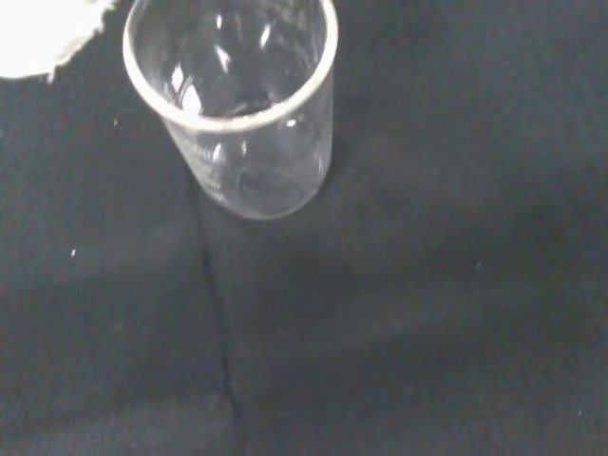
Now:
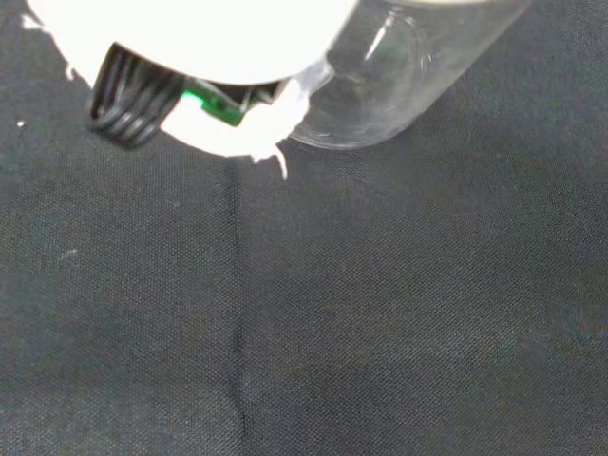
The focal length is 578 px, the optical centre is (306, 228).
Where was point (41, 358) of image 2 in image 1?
[111, 394]
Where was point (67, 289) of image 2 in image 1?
[118, 350]
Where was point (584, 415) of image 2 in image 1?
[457, 370]
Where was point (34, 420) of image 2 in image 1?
[114, 430]
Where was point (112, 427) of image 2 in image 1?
[158, 426]
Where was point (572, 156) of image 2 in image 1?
[442, 185]
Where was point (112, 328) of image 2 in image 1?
[148, 369]
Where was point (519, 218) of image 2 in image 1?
[403, 241]
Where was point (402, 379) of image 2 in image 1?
[330, 368]
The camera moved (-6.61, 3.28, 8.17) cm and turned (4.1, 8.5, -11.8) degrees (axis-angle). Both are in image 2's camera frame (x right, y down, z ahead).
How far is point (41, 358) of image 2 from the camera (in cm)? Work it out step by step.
In image 1: (111, 394)
Lens distortion: small
Corrected for the turn = (111, 394) rotated by (-4.1, -8.5, 11.8) degrees = (-34, 396)
Shift in x = -34 - 41 = -75 px
Pixels from centre = -34 - 306 = -340 px
Depth = (focal length × move right - pixels from centre × move ahead) / shift = (578 × (-6.61) - (-340) × 8.17) / (-75) = (-3820.58 - (-2777.8)) / (-75) = -1042.78 / (-75) = 13.9 cm
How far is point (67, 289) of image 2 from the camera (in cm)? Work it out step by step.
In image 1: (118, 350)
Lens distortion: small
Corrected for the turn = (118, 350) rotated by (-4.1, -8.5, 11.8) degrees = (-14, 349)
Shift in x = -14 - 67 = -81 px
Pixels from centre = -14 - 306 = -320 px
Depth = (focal length × move right - pixels from centre × move ahead) / shift = (578 × (-6.61) - (-320) × 8.17) / (-81) = (-3820.58 - (-2614.4)) / (-81) = -1206.18 / (-81) = 14.9 cm
